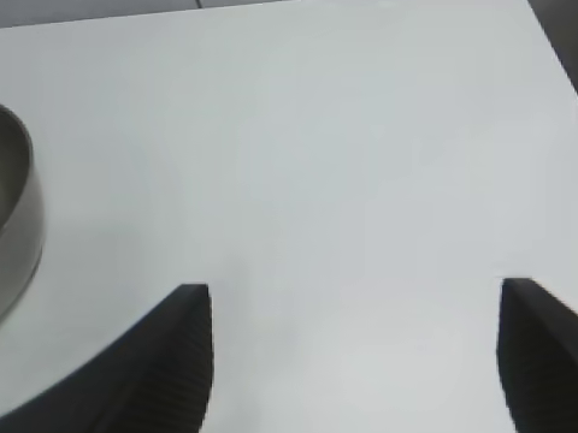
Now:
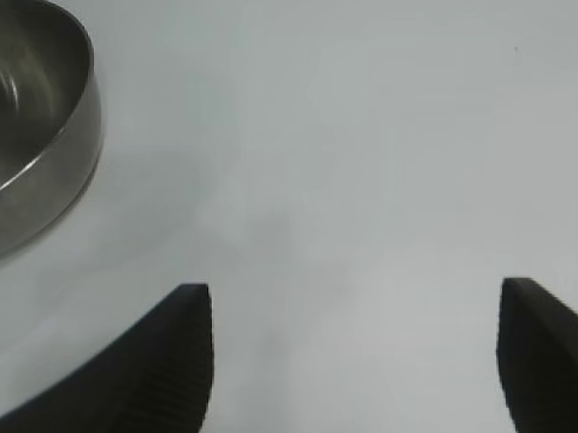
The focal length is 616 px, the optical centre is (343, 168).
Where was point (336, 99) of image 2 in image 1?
[279, 168]
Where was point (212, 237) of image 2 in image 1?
hidden
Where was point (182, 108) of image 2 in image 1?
[126, 190]
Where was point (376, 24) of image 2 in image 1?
[311, 93]
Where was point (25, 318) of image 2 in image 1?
out of view
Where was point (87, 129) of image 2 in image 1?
[30, 221]
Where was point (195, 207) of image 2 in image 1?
[146, 289]
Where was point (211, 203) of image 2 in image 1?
[161, 283]
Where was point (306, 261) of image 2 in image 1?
[262, 332]
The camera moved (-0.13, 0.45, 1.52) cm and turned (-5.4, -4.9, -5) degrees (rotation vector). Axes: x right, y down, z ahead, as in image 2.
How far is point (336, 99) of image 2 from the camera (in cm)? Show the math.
In image 1: (279, 168)
Lens distortion: small
With the camera's turn undone = (279, 168) rotated by (5.4, 4.9, 5) degrees = (334, 107)
Parallax in y = 107 - 99 = 8 px, too small to triangulate
Depth ≈ 45.8 cm
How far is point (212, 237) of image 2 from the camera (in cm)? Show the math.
In image 1: hidden, so can't triangulate
Depth ≈ 37.8 cm
